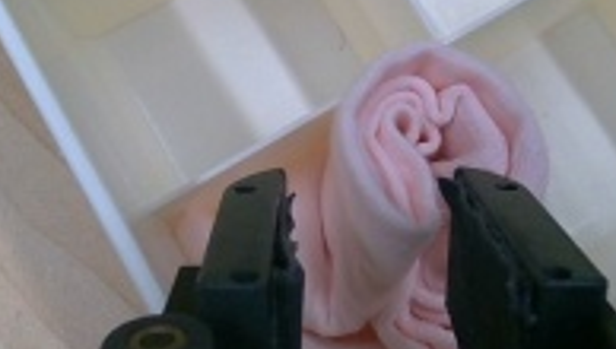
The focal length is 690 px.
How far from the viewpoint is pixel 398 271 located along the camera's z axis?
121 mm

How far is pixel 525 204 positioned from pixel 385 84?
1.79 inches

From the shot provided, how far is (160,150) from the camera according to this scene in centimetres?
17.3

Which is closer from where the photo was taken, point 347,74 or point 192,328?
point 192,328

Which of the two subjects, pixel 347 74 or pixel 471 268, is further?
pixel 347 74

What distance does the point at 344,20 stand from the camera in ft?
0.582

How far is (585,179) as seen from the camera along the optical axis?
178mm

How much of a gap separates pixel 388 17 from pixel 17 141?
0.098m

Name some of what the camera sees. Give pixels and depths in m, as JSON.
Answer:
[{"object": "rolled pink cloth", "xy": [427, 134], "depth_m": 0.126}]

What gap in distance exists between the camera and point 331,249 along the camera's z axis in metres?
0.137

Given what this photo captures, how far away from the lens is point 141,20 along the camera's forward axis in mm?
180

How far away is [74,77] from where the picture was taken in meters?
0.169

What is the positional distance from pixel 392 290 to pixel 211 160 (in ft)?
0.227

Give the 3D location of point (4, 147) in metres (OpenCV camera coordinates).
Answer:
(-0.077, -0.007, 0.175)

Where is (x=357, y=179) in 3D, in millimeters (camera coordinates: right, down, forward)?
(8, 1, 108)

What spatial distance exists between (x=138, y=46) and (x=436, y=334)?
0.347 ft

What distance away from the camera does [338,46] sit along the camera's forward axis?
181mm

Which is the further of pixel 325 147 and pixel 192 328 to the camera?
pixel 325 147
